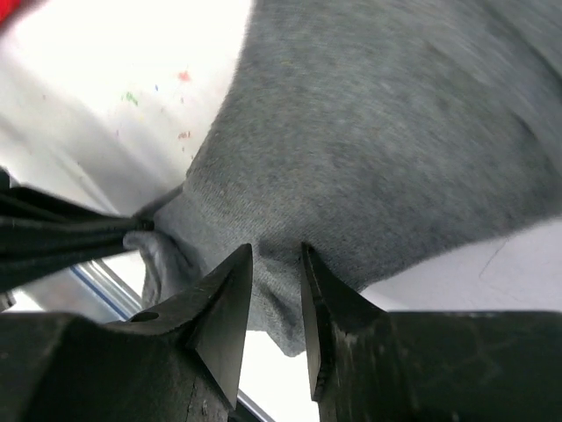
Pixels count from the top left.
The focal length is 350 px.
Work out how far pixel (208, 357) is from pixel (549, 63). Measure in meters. 0.095 meters
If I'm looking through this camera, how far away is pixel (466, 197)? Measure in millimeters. 98 millimeters
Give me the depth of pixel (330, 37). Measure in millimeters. 93 millimeters
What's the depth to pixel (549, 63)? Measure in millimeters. 72 millimeters
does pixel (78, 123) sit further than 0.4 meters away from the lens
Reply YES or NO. NO
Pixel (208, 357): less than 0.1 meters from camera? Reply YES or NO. YES
